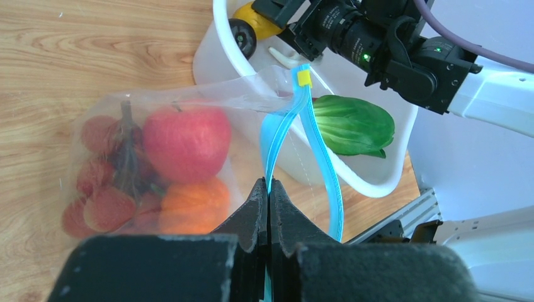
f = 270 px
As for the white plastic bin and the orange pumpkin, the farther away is the white plastic bin.
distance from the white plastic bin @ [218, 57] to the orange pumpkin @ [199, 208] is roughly 16.6 cm
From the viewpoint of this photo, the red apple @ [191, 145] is 22.6 cm away.
